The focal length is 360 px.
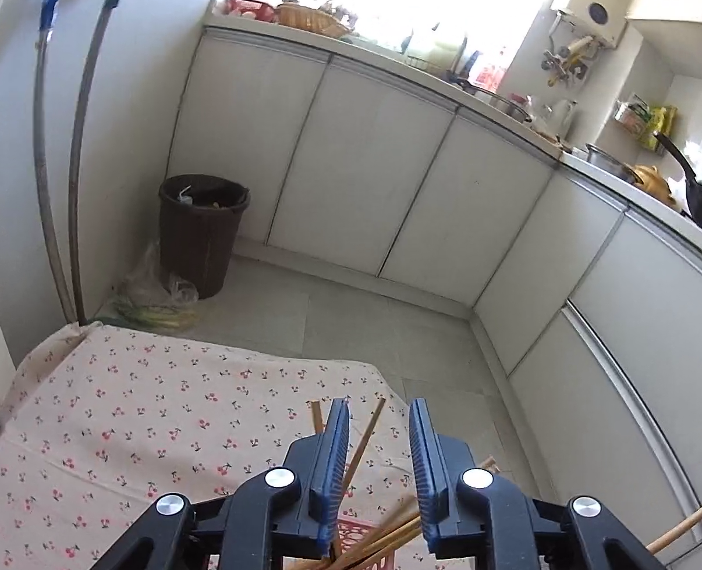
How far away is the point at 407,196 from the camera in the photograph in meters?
1.10

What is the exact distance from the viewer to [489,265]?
4.063 ft

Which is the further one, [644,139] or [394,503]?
[644,139]

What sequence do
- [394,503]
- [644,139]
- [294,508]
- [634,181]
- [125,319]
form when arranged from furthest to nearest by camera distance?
[644,139]
[634,181]
[125,319]
[394,503]
[294,508]

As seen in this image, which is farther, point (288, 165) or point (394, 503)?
point (288, 165)

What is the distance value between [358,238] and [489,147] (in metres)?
0.52

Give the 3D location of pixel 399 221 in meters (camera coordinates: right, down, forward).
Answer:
(0.153, -0.207, 1.151)

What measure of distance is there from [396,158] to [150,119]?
71.5 cm

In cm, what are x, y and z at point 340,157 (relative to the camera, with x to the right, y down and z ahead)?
(-3.5, -38.1, 102.9)

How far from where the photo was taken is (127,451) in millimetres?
321

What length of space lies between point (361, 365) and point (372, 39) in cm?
139.3

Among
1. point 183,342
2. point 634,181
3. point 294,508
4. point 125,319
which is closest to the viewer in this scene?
point 294,508

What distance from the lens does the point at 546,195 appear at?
105.4cm

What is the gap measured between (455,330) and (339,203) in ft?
2.13

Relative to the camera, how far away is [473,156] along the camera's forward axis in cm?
102.9

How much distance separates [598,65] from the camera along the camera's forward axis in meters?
1.17

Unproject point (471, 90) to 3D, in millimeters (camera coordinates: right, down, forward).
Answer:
(410, -712, 1104)

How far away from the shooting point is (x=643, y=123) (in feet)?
3.31

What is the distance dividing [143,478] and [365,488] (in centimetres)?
26.8

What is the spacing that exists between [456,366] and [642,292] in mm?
658

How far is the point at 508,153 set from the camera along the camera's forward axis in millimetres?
1019

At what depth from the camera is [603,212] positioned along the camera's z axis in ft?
2.58

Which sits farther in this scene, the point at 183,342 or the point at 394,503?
the point at 183,342
